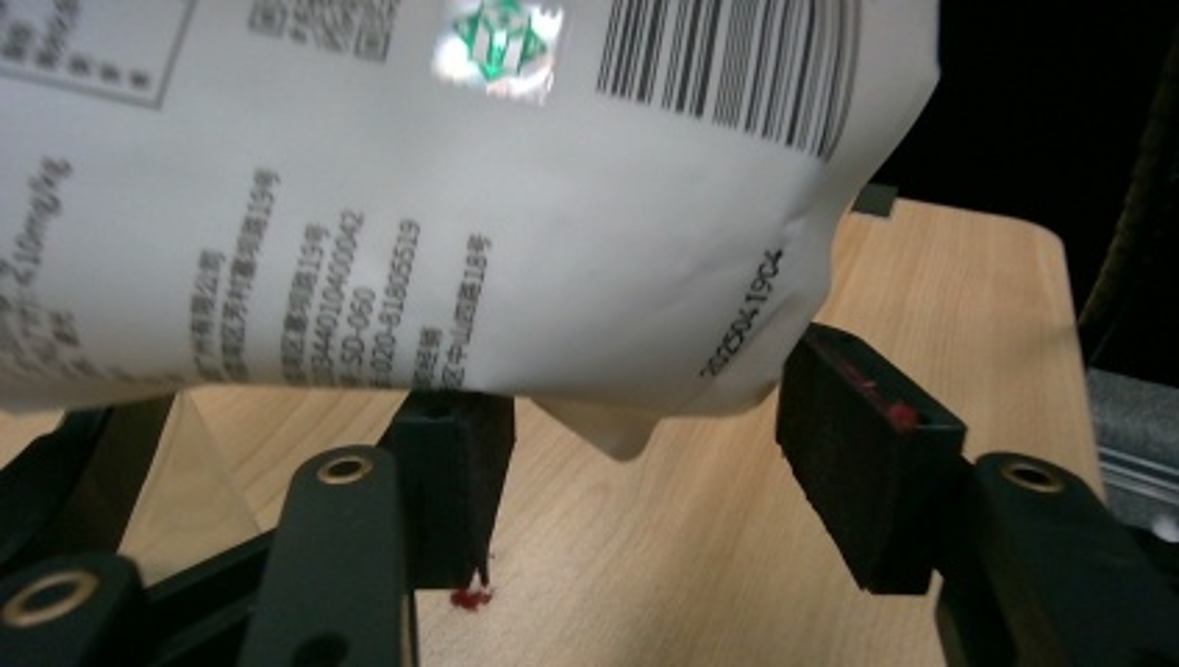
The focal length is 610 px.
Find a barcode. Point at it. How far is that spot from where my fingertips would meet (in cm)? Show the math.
Where the fingertips would meet: at (641, 374), depth ≈ 11.4 cm
Barcode: at (743, 62), depth ≈ 5.9 cm
Forward = object depth − fingertip depth = 5.9 − 11.4 = -5.5 cm
Right of the fingertips ≈ 0.5 cm
Down from the fingertips ≈ -3.4 cm
Straight-line distance = √(forward² + right² + down²) = √((-5.5)² + 0.5² + (-3.4)²) = 6.5 cm
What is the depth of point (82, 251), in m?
0.056
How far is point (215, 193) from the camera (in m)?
0.062
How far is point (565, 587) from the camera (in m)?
0.158
